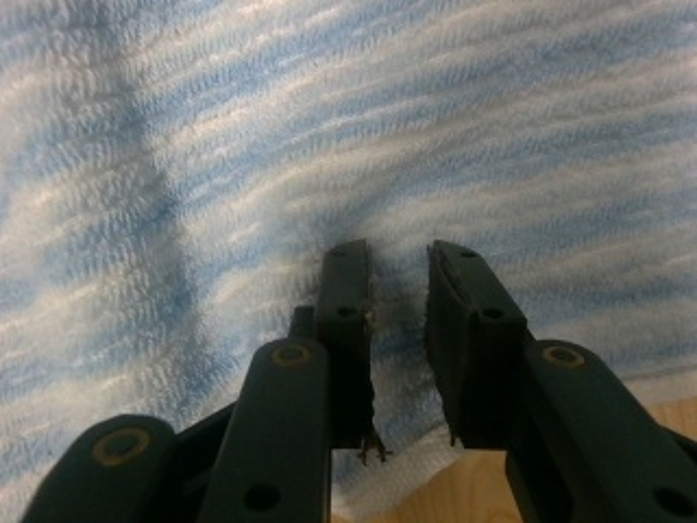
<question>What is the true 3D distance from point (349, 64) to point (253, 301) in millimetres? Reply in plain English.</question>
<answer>Just about 58 millimeters.</answer>
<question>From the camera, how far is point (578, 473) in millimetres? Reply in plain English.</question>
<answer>53 millimeters.</answer>
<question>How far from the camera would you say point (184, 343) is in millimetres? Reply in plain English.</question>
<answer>Around 106 millimeters.</answer>
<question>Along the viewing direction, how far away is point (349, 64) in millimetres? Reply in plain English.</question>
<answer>It's 107 millimeters away.</answer>
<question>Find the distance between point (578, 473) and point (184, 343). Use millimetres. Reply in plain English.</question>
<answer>82 millimeters</answer>
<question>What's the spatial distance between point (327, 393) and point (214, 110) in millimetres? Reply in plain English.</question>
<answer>I get 79 millimeters.</answer>
